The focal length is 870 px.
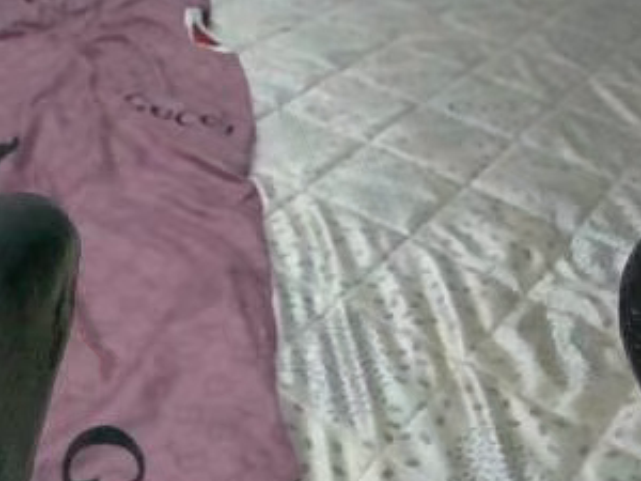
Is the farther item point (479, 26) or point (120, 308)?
point (479, 26)

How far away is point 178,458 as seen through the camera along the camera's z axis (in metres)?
0.45

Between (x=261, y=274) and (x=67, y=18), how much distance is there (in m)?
0.40

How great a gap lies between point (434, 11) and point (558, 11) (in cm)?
15.6

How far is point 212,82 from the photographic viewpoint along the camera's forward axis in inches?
30.51

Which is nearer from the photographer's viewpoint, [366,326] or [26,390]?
[26,390]

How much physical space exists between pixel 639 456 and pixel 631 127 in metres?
0.40

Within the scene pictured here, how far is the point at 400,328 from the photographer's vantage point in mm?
578

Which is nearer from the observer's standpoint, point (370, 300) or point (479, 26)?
point (370, 300)

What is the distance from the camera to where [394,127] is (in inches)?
30.59

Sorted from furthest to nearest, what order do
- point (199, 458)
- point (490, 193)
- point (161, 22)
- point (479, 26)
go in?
point (479, 26), point (161, 22), point (490, 193), point (199, 458)

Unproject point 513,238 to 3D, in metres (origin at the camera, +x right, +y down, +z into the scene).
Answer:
(0.146, -0.002, 0.667)

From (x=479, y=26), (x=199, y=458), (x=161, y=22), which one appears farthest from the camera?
(x=479, y=26)

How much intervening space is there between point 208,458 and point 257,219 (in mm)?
226

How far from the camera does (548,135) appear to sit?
2.598 ft

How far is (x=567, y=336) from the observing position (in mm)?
590

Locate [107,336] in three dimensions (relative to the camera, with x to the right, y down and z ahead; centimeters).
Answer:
(-12.3, 5.6, 50.7)

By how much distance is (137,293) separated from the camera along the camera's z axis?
534 millimetres

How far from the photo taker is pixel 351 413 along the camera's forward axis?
1.701ft

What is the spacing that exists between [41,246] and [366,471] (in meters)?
0.42

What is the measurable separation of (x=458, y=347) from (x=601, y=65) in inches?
18.98

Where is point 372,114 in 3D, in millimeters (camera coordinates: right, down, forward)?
(47, -114, 790)

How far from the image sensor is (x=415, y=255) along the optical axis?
0.64 metres
